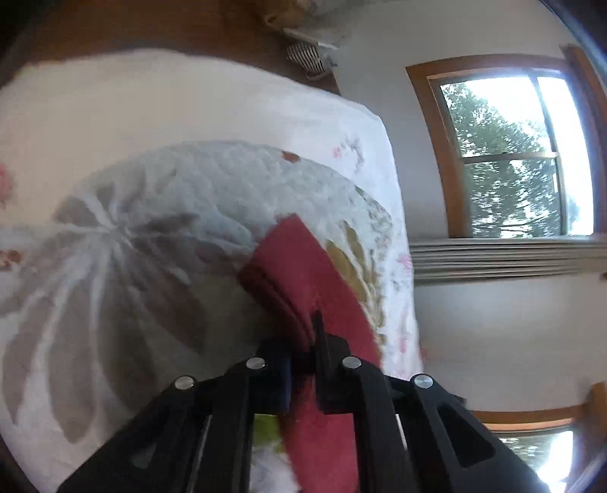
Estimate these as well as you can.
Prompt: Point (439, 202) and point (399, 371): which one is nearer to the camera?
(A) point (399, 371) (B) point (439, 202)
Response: A

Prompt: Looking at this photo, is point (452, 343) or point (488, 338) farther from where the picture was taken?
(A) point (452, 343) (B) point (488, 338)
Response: A

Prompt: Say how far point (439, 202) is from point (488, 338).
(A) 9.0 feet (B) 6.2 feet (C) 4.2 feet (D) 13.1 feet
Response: C

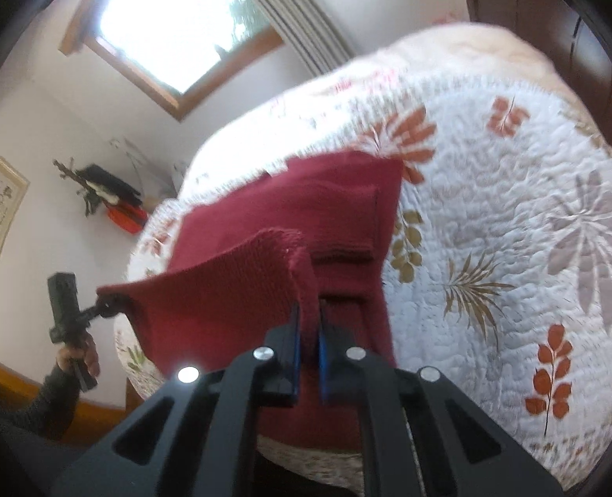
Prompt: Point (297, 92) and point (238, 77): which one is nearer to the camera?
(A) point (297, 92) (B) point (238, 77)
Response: A

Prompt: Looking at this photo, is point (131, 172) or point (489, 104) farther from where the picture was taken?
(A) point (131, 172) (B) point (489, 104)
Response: A

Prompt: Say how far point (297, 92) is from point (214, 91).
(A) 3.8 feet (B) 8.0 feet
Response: A

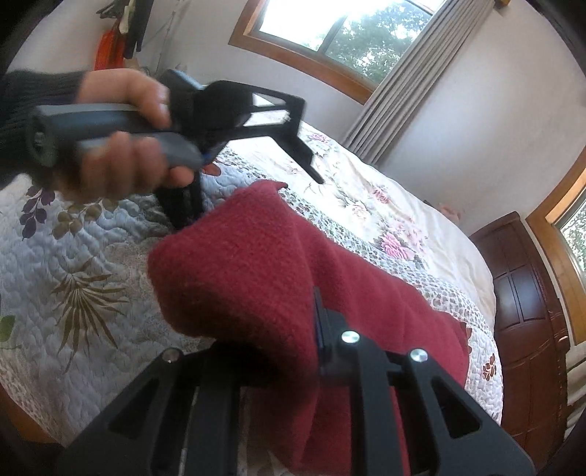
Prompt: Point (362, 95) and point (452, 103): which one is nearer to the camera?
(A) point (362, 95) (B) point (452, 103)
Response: B

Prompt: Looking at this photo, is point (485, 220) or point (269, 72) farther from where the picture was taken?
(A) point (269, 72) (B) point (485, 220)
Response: A

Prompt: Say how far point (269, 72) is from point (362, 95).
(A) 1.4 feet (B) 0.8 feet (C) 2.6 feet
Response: C

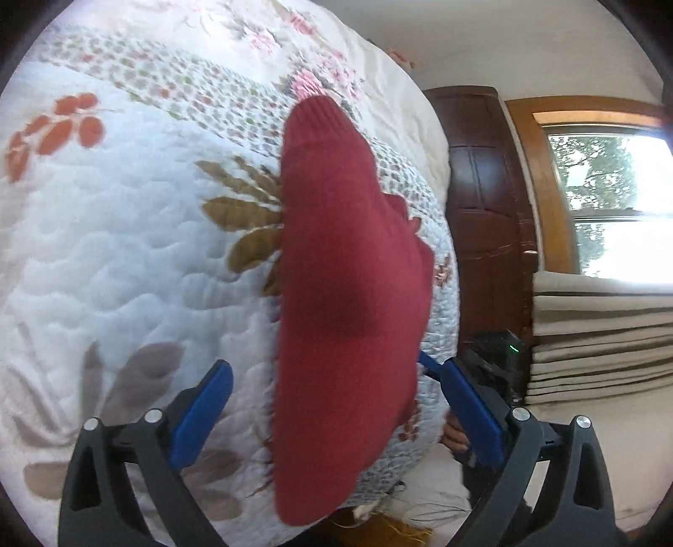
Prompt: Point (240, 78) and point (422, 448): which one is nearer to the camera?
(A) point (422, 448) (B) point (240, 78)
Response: B

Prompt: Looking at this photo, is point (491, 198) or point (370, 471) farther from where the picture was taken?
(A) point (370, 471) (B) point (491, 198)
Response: B

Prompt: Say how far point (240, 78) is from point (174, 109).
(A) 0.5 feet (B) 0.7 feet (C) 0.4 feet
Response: A

